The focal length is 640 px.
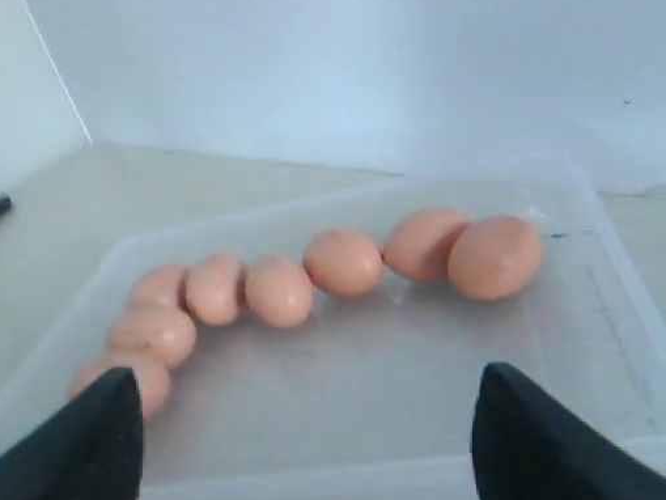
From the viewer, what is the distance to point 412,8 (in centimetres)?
47.1

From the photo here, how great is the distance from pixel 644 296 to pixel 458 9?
0.226 meters

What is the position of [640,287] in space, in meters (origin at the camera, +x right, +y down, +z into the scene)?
(0.168, 0.020, 0.362)

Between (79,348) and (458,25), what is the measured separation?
33.4cm

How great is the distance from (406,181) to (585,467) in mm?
487

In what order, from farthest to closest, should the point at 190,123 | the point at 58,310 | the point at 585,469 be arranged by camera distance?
1. the point at 190,123
2. the point at 58,310
3. the point at 585,469

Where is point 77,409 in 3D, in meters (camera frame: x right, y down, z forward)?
(-0.037, 0.023, 0.094)

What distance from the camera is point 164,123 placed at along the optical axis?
811 millimetres

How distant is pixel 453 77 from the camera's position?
482 mm

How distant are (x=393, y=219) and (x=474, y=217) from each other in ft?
0.218

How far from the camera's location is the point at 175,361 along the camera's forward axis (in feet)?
1.314

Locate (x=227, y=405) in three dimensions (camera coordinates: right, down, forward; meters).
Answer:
(-0.063, 0.092, 0.383)

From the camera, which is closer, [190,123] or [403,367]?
[403,367]

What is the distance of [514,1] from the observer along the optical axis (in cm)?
41.9

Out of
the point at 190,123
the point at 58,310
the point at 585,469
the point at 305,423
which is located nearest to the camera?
the point at 585,469

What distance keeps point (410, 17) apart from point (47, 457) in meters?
0.452

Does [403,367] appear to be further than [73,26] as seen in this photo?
No

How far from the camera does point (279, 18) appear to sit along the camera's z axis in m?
0.570

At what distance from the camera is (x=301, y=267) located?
0.414 meters

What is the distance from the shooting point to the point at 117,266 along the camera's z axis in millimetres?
459

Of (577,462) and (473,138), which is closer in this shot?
(577,462)

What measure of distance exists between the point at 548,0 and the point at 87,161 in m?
0.738

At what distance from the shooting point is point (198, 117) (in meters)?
0.750
